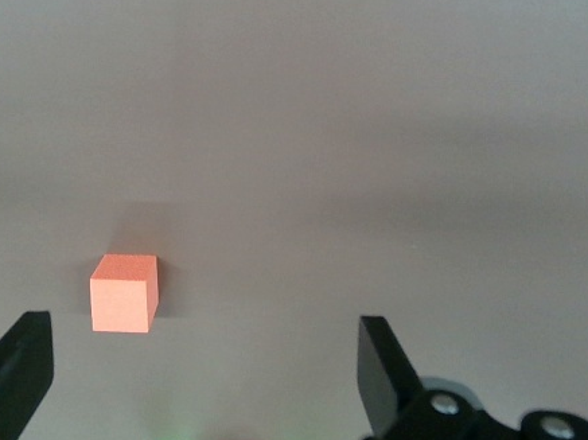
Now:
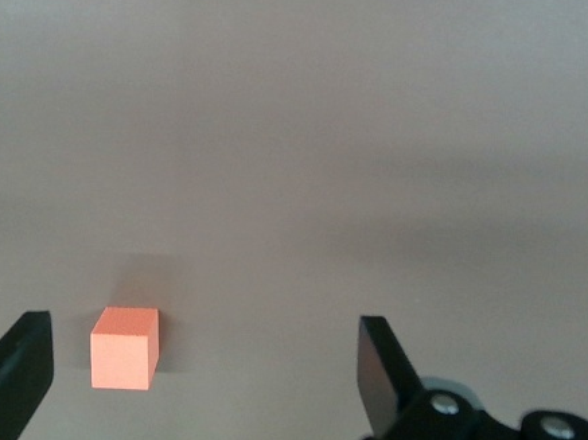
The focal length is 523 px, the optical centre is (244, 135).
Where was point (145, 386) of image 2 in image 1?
[145, 330]
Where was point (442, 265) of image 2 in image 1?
[439, 211]
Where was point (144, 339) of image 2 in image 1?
[143, 285]
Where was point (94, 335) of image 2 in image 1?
[93, 281]
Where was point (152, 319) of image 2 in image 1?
[151, 266]
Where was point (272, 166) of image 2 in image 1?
[269, 112]
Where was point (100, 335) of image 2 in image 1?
[99, 281]
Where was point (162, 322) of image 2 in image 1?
[160, 268]
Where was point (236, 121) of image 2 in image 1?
[232, 66]
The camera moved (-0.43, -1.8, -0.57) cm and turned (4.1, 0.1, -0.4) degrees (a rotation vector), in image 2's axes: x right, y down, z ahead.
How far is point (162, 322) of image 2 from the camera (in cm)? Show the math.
Same point in image 1: (160, 268)
Lens distortion: small
Without the rotation = (160, 268) rotated by (-4.1, -0.1, 0.4) degrees = (156, 308)
Disparity in y = 308 - 322 = -14 px
Pixels from centre = 308 - 135 = 173 px
Depth = (focal length * move down - pixels from centre * move ahead) / disparity = (523 * (-1.8) - 173 * (-0.57)) / (-14) = (-941.4 - (-98.61)) / (-14) = -842.79 / (-14) = 60.2 cm
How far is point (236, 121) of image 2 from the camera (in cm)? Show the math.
Same point in image 1: (232, 66)
Lens distortion: small
Without the rotation = (232, 66) rotated by (-4.1, -0.1, 0.4) degrees = (232, 104)
Disparity in y = 104 - 121 = -17 px
Pixels from centre = 104 - 135 = -31 px
Depth = (focal length * move down - pixels from centre * move ahead) / disparity = (523 * (-1.8) - (-31) * (-0.57)) / (-17) = (-941.4 - 17.67) / (-17) = -959.07 / (-17) = 56.4 cm
